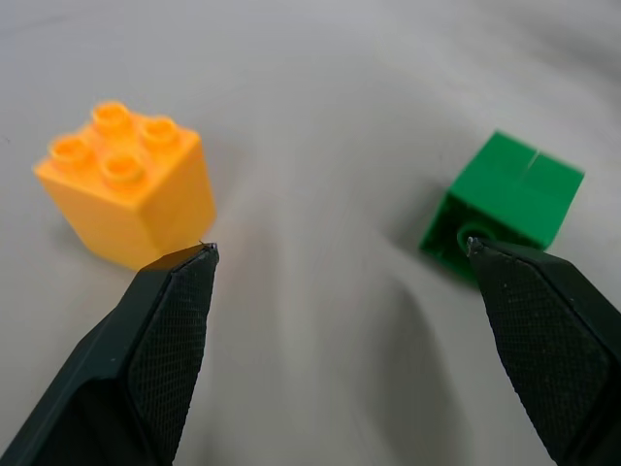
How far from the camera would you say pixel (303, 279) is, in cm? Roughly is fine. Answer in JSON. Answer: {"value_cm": 12}
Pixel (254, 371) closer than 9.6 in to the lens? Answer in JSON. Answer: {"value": true}
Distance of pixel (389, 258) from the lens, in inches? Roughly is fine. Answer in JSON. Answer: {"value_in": 5}
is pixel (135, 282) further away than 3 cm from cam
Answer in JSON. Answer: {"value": true}
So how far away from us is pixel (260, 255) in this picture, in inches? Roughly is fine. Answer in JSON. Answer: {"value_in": 5}
